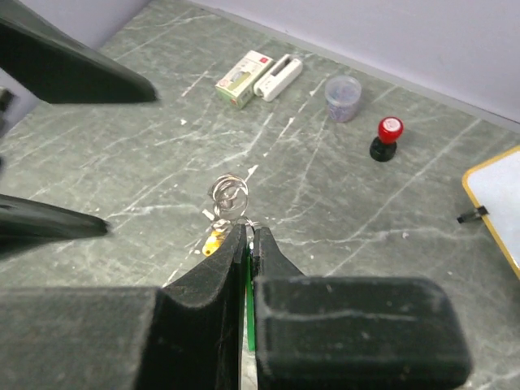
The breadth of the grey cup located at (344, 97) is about 6 cm.
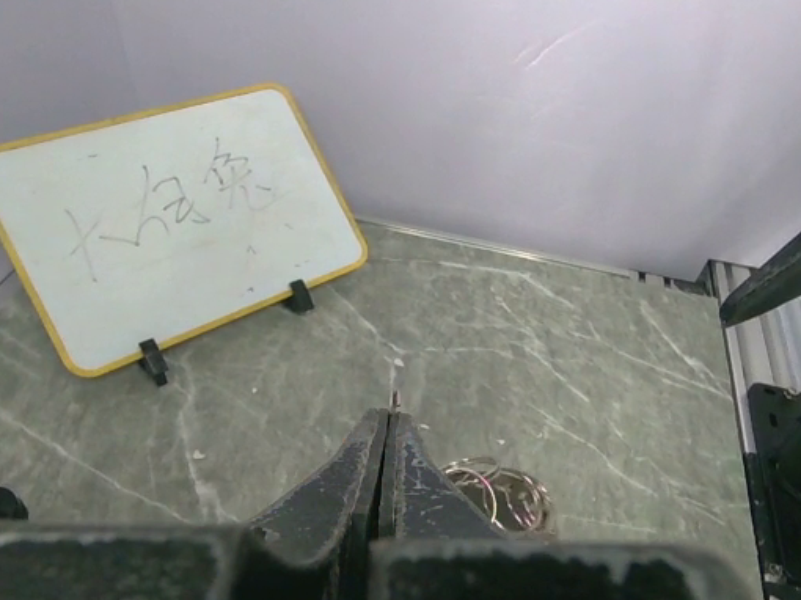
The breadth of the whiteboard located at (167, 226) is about 21 cm.
